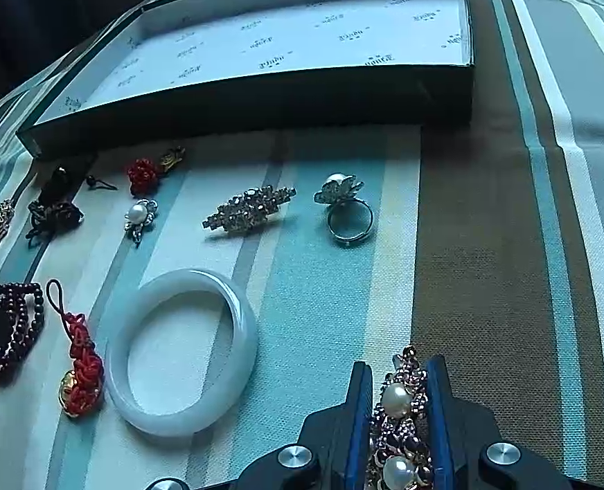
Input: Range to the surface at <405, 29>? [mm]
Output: ~271mm.
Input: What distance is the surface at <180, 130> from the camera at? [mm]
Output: ~244mm.
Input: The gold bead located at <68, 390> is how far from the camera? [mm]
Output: ~154mm.
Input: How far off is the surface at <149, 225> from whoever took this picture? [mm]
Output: ~212mm.
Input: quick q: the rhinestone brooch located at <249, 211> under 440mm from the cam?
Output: Yep.
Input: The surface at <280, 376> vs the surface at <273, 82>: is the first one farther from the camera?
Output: Nope.
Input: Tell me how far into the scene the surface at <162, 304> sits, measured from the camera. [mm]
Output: ~179mm.
